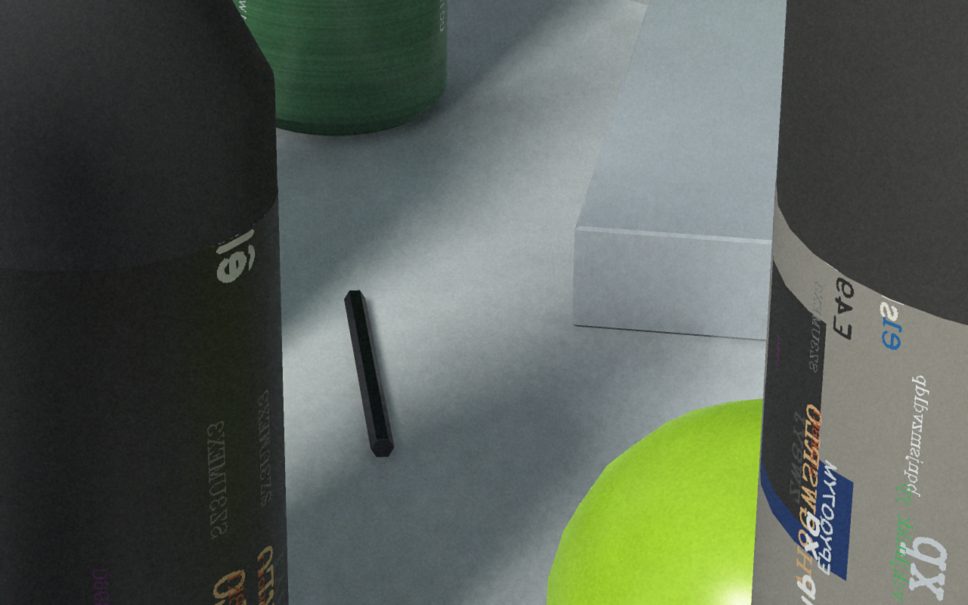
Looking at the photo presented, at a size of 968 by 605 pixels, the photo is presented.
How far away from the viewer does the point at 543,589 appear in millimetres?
574

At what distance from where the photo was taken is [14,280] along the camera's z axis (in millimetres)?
441

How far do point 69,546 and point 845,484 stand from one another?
0.157 meters

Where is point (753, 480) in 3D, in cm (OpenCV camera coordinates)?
(4.4, 2.9, 46.1)

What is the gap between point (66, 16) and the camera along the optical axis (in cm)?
43.2

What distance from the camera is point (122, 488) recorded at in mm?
457

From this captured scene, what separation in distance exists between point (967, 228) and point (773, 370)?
5.0 centimetres

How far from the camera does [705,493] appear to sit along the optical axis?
46.2 centimetres

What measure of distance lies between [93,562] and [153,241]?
5.8 cm

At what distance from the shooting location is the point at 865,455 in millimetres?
349

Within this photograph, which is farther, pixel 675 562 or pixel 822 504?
pixel 675 562

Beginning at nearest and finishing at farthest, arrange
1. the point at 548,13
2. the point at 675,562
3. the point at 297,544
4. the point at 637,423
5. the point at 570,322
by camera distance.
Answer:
the point at 675,562 < the point at 297,544 < the point at 637,423 < the point at 570,322 < the point at 548,13

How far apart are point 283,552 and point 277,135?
1.033ft

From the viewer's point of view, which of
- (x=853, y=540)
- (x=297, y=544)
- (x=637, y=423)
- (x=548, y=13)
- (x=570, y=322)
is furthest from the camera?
(x=548, y=13)

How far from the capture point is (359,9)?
0.772 metres

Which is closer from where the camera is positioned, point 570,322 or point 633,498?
point 633,498

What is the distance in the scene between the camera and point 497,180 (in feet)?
2.513

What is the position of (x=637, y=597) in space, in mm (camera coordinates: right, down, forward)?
(25, 48, 459)

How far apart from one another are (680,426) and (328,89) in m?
0.318

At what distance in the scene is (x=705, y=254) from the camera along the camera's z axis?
26.37 inches

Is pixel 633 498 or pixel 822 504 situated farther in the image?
pixel 633 498

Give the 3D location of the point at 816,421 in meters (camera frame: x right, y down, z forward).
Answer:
(0.042, 0.015, 0.357)

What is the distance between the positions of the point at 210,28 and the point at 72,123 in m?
0.029
